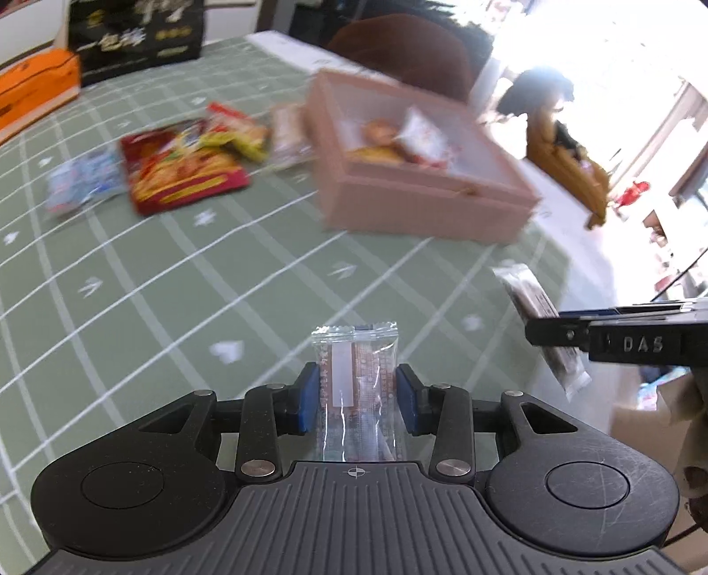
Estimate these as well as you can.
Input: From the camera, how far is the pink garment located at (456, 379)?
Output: I don't see the pink garment anywhere in the frame.
Input: Locate the green checked tabletop and estimate the distance from the camera (mm).
Output: (221, 288), 194 mm
Input: Which is nearest the camera out of the pale blue packet and the spot at pixel (376, 53)?
Output: The pale blue packet.
Input: Find the red noodle-print bag and give the pixel.
Output: (182, 170)
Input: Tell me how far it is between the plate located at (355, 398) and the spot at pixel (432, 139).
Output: I don't see the plate anywhere in the frame.
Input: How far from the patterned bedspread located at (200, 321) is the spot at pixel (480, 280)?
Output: I can't answer that: there isn't a patterned bedspread in the photo.
